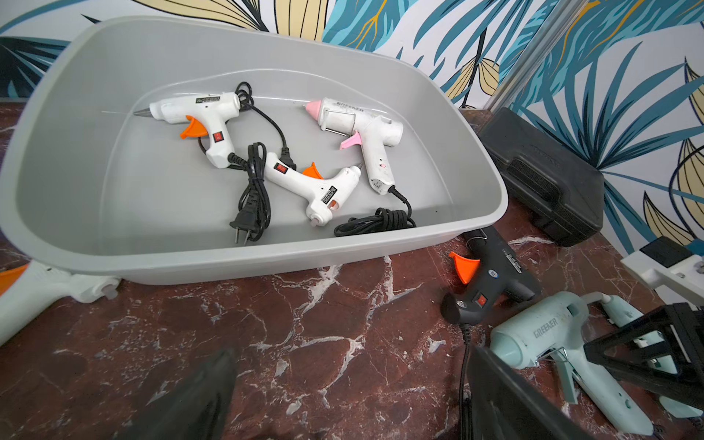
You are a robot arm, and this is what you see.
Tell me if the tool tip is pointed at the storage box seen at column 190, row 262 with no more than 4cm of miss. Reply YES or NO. NO.
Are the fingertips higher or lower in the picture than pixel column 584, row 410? Higher.
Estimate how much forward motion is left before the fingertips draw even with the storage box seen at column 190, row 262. Approximately 7.1cm.
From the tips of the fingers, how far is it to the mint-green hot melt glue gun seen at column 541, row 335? Approximately 28.8cm.
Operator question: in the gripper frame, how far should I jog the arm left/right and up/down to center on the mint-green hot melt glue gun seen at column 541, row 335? 21.3cm right and 14.6cm down.
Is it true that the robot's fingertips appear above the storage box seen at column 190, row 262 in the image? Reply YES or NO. NO.
